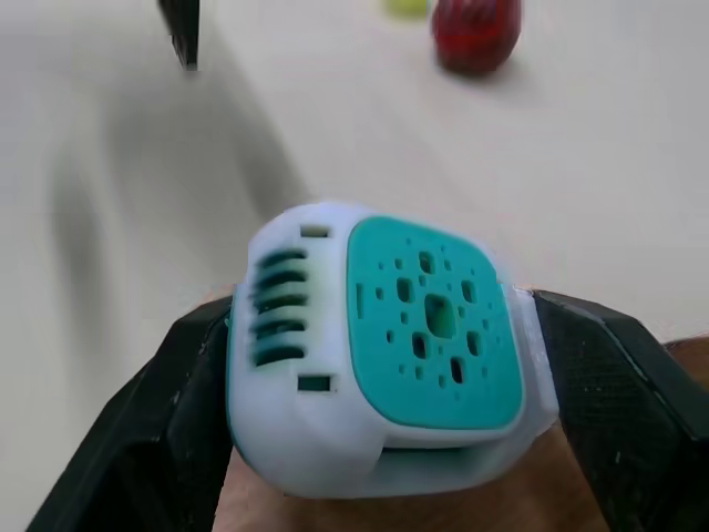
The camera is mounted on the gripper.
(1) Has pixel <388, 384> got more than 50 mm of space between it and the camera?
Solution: Yes.
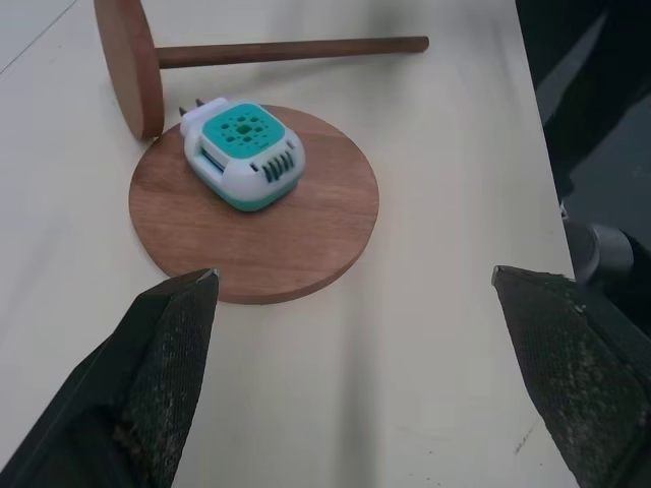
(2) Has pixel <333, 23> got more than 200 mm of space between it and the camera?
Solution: Yes.
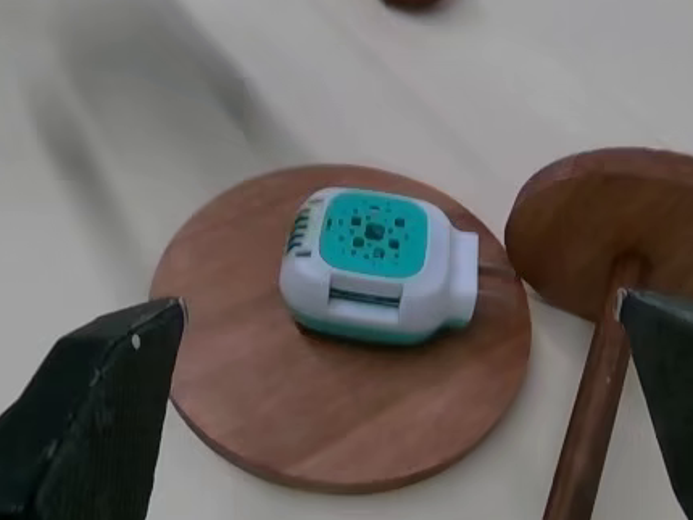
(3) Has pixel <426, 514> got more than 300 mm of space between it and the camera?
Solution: No.
